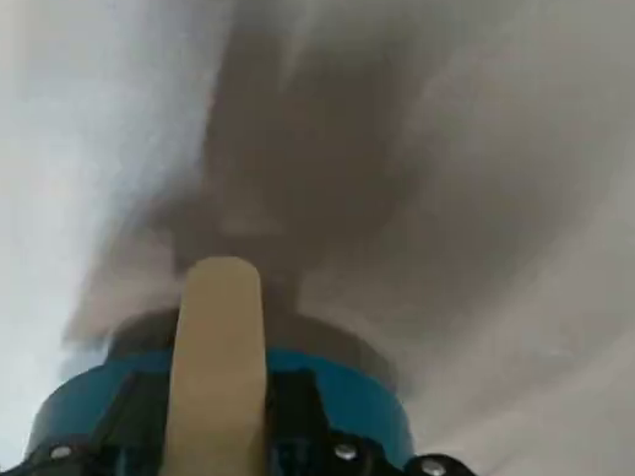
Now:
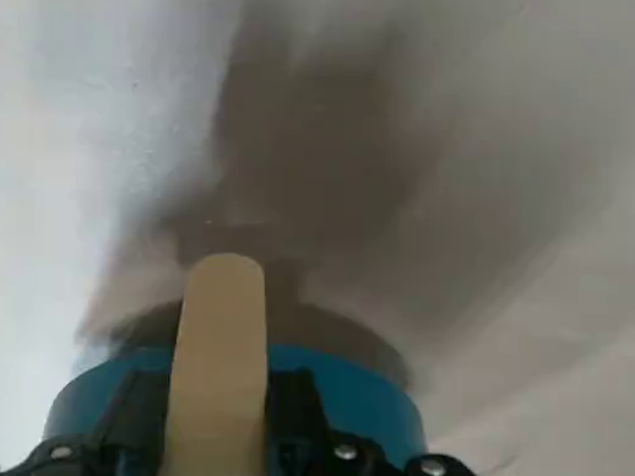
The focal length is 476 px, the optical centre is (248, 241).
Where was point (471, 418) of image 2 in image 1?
[465, 425]
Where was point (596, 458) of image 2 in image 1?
[590, 464]
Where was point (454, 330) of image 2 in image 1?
[449, 337]
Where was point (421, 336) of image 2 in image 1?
[416, 343]
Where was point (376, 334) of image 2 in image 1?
[371, 340]
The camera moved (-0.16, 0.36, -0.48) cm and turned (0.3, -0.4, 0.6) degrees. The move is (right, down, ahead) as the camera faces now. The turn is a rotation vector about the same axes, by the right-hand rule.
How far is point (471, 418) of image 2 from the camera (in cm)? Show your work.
Match in image 1: (465, 425)
Lens distortion: small
With the camera's turn undone = (465, 425) rotated by (-0.3, 0.4, -0.6) degrees = (471, 426)
Disparity in y = 426 - 418 = 8 px, too small to triangulate
Depth ≈ 32.0 cm
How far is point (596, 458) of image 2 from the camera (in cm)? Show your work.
Match in image 1: (590, 464)
Lens distortion: small
With the camera's turn undone = (590, 464) rotated by (-0.3, 0.4, -0.6) degrees = (598, 465)
Disparity in y = 465 - 458 = 7 px, too small to triangulate
Depth ≈ 35.1 cm
